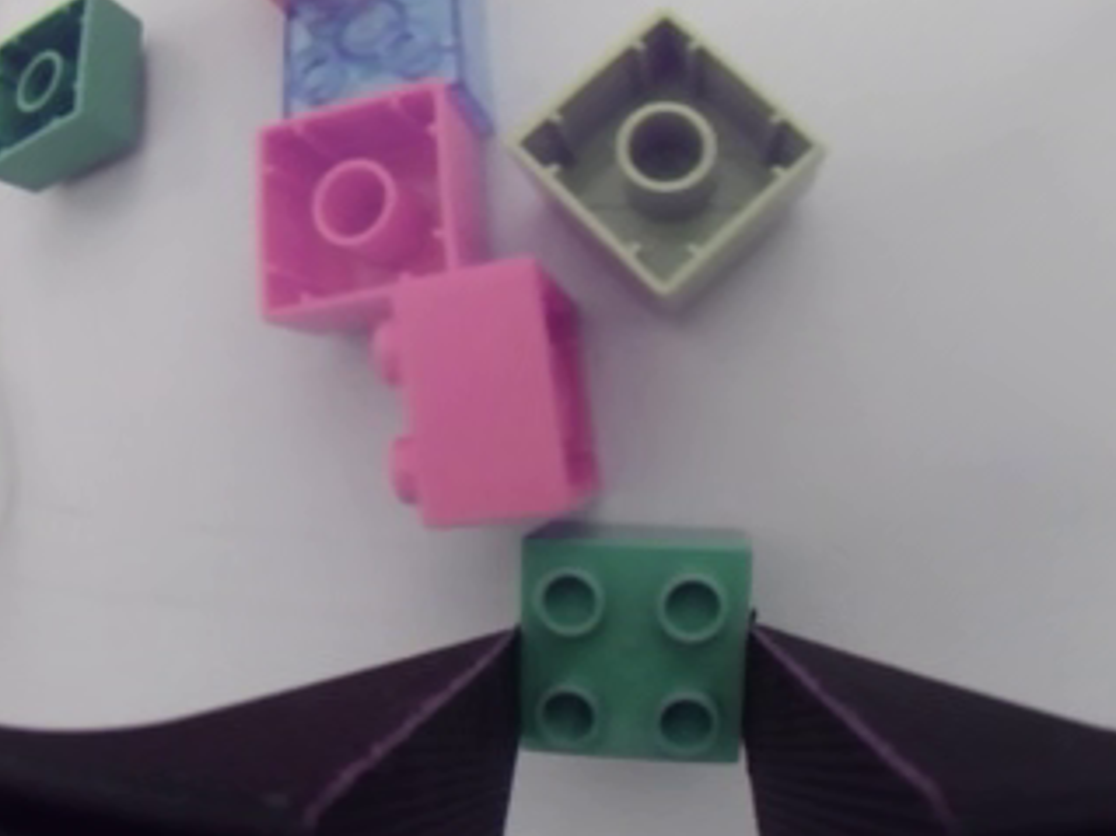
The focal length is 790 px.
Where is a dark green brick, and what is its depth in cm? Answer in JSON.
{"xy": [634, 589], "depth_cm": 10.3}
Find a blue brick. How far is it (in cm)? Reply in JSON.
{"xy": [386, 8], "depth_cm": 11.0}
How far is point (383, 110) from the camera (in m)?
0.106
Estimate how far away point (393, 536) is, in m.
0.127
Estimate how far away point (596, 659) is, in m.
0.102
